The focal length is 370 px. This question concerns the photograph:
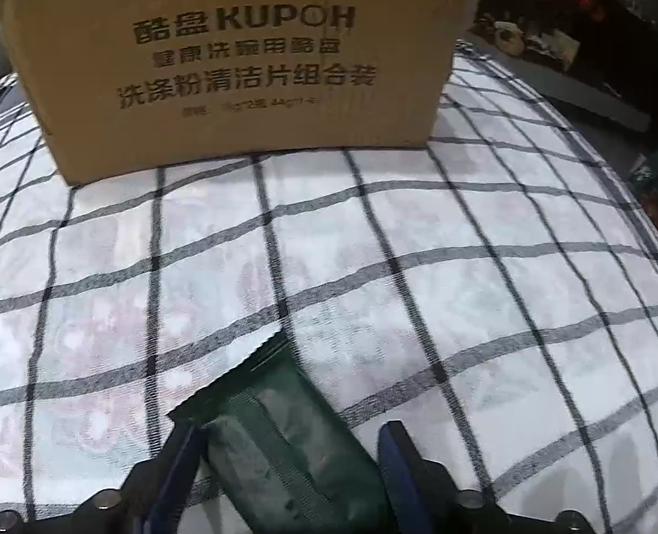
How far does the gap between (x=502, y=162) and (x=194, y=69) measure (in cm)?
21.5

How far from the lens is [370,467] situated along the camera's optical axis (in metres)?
0.109

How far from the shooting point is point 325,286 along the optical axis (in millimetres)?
164

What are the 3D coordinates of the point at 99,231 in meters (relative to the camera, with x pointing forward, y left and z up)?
(0.172, 0.121, 0.024)

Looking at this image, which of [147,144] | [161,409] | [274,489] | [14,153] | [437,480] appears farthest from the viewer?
[14,153]

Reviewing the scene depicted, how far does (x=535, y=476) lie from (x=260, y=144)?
0.724 feet

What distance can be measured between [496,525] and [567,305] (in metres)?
0.155

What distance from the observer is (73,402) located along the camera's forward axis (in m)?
0.117

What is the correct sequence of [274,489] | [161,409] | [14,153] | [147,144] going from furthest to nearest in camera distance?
1. [14,153]
2. [147,144]
3. [161,409]
4. [274,489]

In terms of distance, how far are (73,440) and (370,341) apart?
5.08 inches

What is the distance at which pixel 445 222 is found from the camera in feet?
0.654

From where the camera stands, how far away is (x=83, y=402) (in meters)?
0.118

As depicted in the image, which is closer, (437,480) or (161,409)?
(437,480)

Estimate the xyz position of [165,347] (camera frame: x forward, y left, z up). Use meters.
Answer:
(0.138, 0.066, -0.031)

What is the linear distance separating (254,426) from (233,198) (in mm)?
123

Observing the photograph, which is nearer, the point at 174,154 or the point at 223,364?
the point at 223,364

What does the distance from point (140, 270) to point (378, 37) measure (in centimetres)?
16.7

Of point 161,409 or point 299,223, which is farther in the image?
point 299,223

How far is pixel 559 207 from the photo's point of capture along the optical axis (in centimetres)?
23.1

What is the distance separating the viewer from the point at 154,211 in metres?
0.183

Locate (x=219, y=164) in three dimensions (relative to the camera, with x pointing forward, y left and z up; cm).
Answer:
(21.0, 6.3, 6.3)

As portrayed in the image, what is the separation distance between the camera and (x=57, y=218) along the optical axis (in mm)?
177

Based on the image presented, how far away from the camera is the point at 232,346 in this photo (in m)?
0.142
